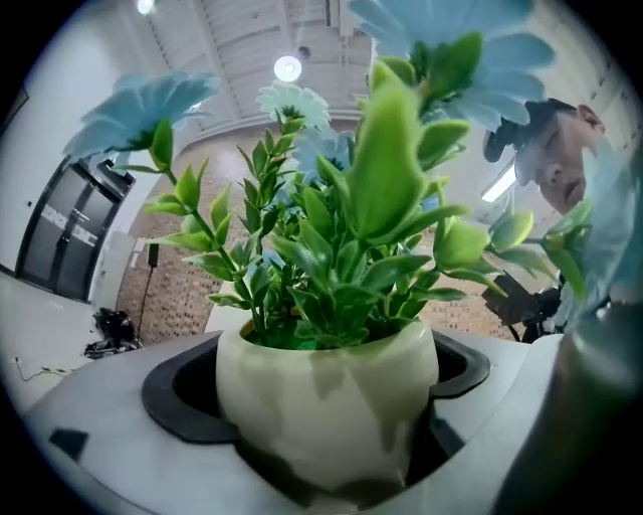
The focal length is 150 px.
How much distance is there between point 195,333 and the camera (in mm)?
1397

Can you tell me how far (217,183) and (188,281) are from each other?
1.813m

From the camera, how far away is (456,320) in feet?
4.308

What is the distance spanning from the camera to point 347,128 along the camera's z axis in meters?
2.873

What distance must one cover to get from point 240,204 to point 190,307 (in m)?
1.604

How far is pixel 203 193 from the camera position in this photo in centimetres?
224.3

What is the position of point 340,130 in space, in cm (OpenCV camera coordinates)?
(32.8, -284.4, 284.3)

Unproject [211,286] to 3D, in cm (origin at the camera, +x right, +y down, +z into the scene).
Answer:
(-141.9, 37.0, 162.1)

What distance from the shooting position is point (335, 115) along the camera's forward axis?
3.133 m

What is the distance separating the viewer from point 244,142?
2.821 meters

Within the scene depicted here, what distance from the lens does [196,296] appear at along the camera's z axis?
1.572 metres

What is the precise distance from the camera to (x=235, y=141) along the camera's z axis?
9.507ft

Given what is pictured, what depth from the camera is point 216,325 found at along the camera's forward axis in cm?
129.6

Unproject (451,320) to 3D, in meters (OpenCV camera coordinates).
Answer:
(1.389, 0.705, 1.321)
